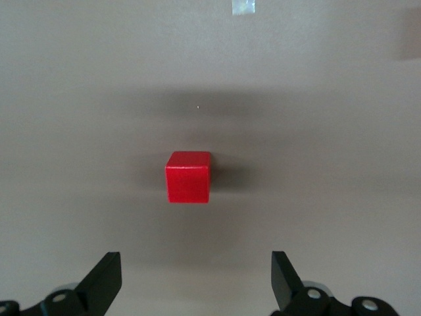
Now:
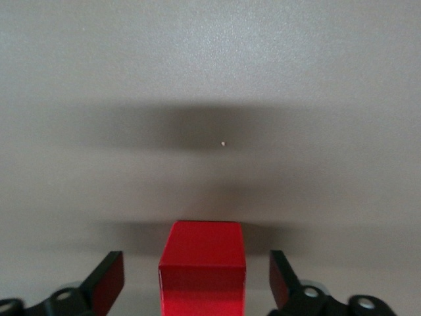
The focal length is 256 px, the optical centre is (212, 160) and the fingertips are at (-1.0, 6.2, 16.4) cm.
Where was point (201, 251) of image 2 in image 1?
[187, 160]
